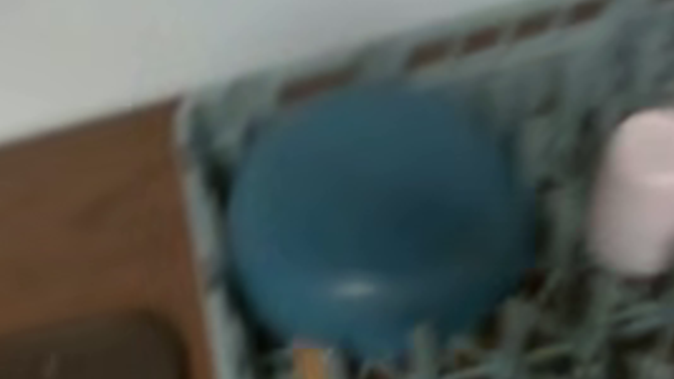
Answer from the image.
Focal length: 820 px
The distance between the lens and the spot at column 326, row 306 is 47 cm.
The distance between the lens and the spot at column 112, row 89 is 68 cm.
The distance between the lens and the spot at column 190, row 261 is 60 cm.
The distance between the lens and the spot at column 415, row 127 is 52 cm.
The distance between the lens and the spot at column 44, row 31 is 62 cm.
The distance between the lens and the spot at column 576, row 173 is 60 cm.
